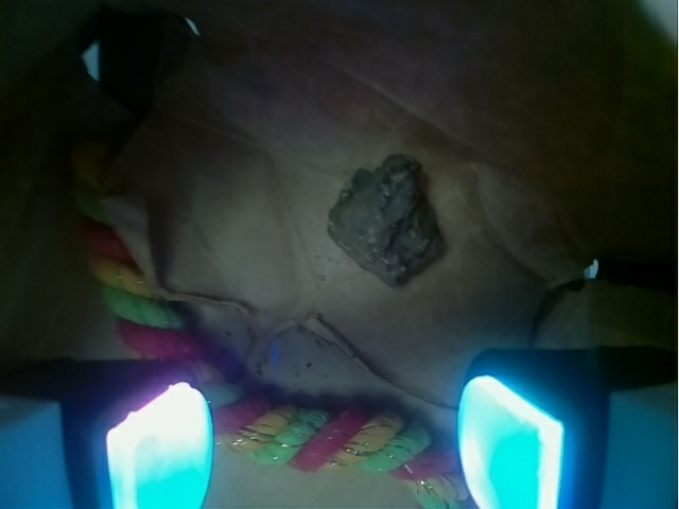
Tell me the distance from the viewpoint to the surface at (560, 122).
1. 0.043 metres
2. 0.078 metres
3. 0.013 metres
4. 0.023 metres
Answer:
2
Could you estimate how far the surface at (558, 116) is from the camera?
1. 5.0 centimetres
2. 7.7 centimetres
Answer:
2
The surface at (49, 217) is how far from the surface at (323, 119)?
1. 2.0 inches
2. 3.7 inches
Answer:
2
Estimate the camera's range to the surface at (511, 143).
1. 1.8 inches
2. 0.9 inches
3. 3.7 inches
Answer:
3
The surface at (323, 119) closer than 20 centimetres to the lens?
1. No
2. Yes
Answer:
2
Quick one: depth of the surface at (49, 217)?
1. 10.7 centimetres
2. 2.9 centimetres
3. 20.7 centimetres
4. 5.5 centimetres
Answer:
1
